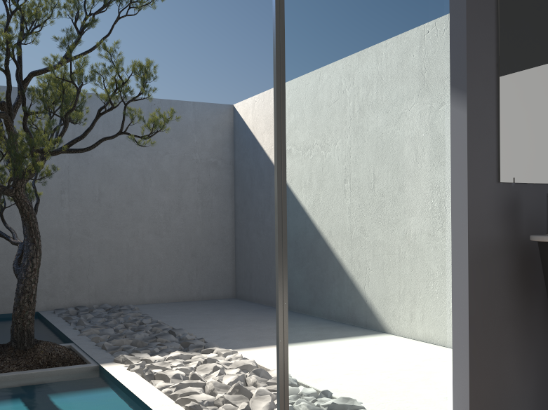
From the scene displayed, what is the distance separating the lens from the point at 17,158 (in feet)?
13.1

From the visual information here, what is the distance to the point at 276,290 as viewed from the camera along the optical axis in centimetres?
244

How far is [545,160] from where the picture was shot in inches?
119

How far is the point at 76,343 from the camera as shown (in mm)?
5384

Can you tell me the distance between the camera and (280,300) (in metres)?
2.43

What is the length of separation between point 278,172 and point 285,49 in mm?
493

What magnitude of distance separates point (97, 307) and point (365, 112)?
5.80 meters

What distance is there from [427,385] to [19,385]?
2.81 meters

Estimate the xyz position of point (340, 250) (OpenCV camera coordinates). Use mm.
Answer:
(276, 190, 2587)

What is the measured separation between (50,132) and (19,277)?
1.23 meters

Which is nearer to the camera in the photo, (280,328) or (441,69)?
(280,328)

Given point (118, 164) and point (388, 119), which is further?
point (118, 164)

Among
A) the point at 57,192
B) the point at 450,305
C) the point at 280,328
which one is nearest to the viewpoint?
the point at 280,328

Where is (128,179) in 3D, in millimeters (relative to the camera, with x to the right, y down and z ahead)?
(-1919, -332, 8097)

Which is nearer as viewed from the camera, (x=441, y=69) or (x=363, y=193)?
(x=363, y=193)

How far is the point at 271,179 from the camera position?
788 cm

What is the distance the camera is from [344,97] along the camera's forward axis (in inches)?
103

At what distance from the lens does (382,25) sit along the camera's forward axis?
273 centimetres

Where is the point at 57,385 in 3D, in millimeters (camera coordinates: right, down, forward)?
(-1482, 1237, 4130)

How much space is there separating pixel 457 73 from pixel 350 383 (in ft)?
4.76

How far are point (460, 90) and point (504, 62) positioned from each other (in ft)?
0.86

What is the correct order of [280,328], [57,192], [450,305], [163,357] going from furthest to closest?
[57,192] > [163,357] > [450,305] > [280,328]

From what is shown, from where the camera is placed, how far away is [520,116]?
2937mm
